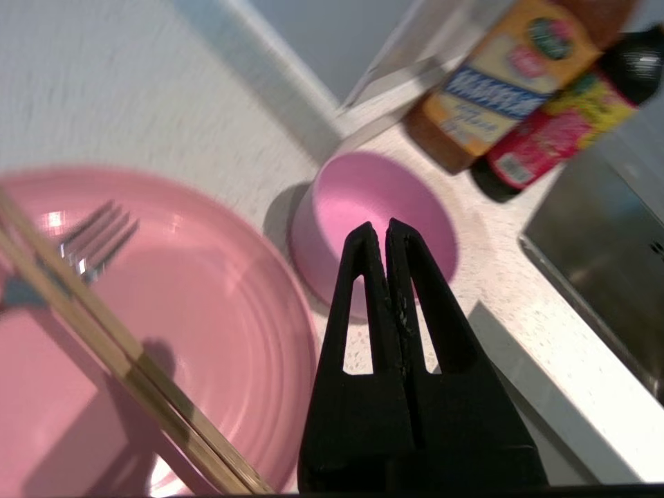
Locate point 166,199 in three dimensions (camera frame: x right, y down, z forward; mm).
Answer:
(-104, -31, 289)

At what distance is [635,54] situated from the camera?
13.61 inches

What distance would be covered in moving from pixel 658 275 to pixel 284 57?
781mm

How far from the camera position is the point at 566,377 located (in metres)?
0.403

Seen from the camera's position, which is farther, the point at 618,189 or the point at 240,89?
the point at 618,189

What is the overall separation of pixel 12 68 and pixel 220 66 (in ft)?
0.465

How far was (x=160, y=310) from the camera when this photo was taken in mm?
262

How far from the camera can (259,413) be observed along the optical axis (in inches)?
9.68

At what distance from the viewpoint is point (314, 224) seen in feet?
0.925

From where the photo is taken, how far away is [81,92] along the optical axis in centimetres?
32.4

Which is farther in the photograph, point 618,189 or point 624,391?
point 618,189

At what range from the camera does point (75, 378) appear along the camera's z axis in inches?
8.96

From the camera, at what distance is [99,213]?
27.0cm

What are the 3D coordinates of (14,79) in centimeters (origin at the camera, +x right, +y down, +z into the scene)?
(-21.0, -11.2, 30.5)

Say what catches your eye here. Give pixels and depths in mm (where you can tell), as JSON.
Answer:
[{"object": "pink plate", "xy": [195, 314], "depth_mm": 268}, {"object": "fork", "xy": [82, 252], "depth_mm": 257}, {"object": "pink bowl", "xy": [383, 215]}]

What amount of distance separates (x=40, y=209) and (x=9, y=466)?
0.130 m

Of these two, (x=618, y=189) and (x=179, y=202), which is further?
(x=618, y=189)

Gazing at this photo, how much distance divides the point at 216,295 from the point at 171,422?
8.0cm
